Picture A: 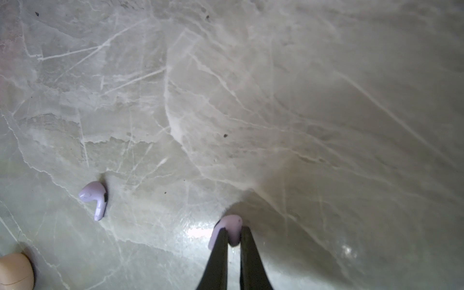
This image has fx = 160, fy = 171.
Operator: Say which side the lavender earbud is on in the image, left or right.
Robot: left
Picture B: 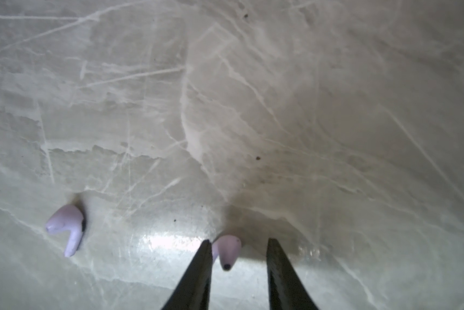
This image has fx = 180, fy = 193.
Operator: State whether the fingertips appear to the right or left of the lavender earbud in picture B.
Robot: right
